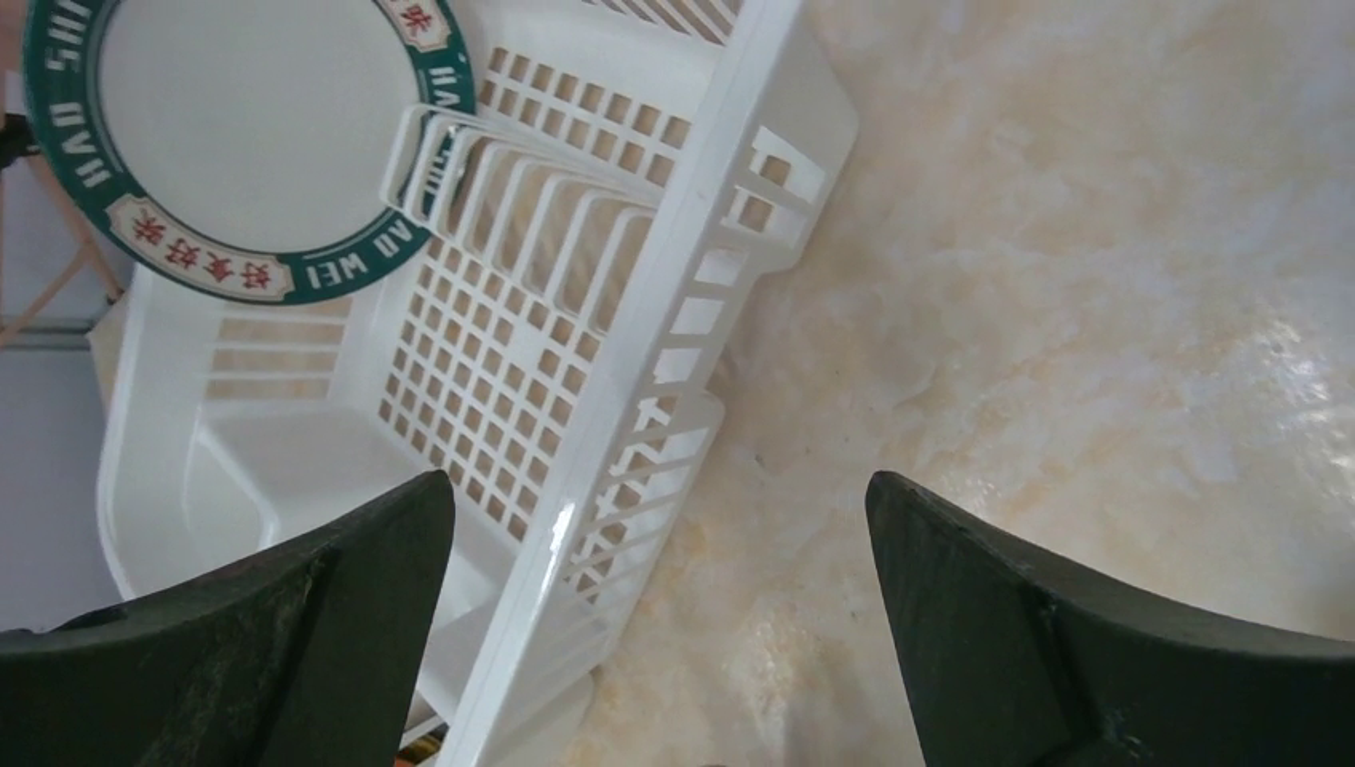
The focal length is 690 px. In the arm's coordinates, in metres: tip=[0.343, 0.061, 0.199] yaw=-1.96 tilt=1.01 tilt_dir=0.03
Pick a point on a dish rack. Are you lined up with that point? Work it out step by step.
Dish rack: at (510, 368)
Going straight down, the gripper lands at: (891, 442)
Error right in the picture ≈ -0.217 m
Error up in the picture ≈ 0.036 m
Picture right, in the arm's axes = (cos(yaw), sin(yaw)) = (cos(-1.96), sin(-1.96)) = (-0.379, -0.925)
Picture up, in the arm's axes = (-sin(yaw), cos(yaw)) = (0.925, -0.379)
Move = error right · picture right + error up · picture up = -0.217 · (-0.379, -0.925) + 0.036 · (0.925, -0.379) = (0.116, 0.187) m
New position = tip + move = (0.343, 0.061) + (0.116, 0.187) = (0.459, 0.248) m
Length of the move = √(0.116² + 0.187²) = 0.220 m
Lined up (within 0.02 m)? 0.220 ≥ 0.02, so no
